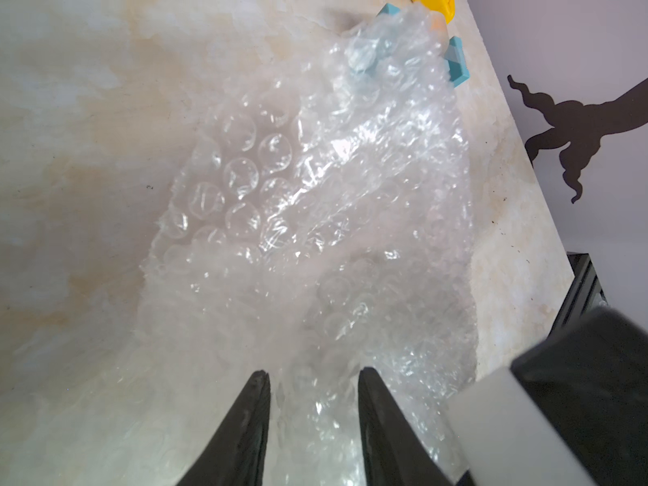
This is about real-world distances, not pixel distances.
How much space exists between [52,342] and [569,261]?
73.8 cm

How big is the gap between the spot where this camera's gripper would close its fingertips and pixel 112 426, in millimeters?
115

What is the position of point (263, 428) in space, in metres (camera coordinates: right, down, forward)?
(-0.020, 0.056, 0.088)

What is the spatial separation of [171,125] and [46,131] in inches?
2.40

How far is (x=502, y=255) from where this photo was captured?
379 mm

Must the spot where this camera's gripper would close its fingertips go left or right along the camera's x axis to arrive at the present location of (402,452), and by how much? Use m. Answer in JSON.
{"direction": "right", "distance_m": 0.022}

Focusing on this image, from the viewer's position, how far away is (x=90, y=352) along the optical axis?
0.133m

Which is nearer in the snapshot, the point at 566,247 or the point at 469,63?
the point at 469,63

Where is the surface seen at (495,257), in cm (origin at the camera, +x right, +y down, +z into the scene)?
(22.3, 1.7, 36.8)

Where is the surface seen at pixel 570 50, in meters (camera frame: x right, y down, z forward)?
(0.398, -0.293, 0.452)

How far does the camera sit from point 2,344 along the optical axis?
11.6 cm

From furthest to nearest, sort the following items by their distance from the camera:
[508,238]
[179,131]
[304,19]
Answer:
[508,238] → [304,19] → [179,131]

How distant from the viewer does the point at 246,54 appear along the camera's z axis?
20.4 centimetres

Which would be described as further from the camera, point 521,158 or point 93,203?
point 521,158

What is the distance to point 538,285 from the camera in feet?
1.379

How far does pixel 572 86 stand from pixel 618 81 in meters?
0.051

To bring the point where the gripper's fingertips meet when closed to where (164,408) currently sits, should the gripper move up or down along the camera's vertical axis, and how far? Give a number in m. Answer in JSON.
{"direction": "down", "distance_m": 0.037}

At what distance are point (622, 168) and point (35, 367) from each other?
729 mm

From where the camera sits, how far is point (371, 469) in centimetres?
8.4

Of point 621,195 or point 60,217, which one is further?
point 621,195

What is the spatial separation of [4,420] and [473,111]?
0.527 m

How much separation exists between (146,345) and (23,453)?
58 millimetres

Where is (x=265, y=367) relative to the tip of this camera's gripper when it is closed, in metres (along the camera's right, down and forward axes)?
(-0.033, 0.027, 0.078)

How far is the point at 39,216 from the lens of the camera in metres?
0.128

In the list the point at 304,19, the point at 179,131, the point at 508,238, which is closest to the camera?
the point at 179,131

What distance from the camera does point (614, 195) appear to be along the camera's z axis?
484mm

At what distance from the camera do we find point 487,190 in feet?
1.259
